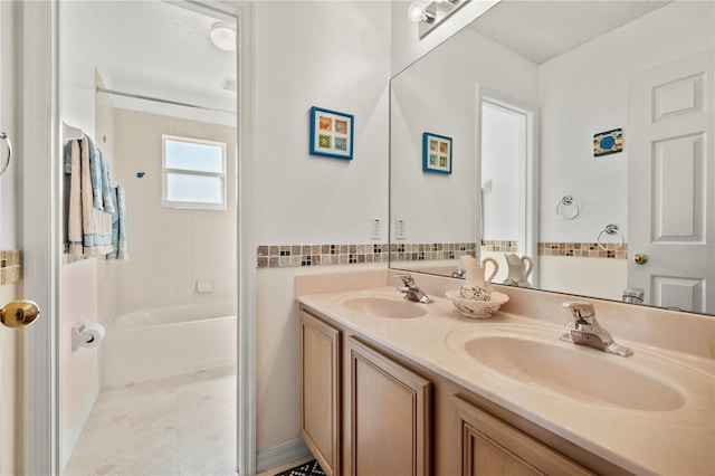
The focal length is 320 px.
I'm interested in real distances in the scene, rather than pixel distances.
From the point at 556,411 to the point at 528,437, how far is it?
0.26 ft

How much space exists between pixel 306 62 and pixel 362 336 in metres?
1.32

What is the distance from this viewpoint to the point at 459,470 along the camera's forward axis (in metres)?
0.69

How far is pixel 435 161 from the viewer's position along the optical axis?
1631 mm

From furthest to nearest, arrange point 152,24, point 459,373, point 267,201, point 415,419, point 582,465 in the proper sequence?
point 152,24 > point 267,201 > point 415,419 > point 459,373 > point 582,465

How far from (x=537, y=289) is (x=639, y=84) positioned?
2.20 feet

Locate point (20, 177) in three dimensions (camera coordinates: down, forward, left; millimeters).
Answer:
(-204, 1056, 1128)

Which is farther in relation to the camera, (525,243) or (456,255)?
(456,255)

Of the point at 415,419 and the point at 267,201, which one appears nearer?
the point at 415,419

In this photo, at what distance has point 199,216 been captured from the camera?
10.9ft

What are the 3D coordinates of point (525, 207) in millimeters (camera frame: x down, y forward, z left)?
(-117, 1203, -642)

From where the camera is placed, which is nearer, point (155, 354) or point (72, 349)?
point (72, 349)

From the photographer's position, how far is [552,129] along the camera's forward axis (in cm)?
110

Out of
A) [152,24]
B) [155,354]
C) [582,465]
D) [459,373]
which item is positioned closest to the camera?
[582,465]

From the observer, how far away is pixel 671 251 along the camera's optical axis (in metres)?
0.84

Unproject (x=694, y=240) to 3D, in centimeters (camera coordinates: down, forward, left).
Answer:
(1, 79, -85)

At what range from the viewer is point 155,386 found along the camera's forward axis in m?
2.29

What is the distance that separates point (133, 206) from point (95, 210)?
1668 millimetres

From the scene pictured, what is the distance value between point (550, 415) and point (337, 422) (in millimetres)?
851

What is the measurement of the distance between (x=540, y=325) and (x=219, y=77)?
112 inches

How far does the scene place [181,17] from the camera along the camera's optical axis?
1875 millimetres

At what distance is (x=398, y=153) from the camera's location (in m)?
1.77

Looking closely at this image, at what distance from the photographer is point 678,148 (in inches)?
32.0
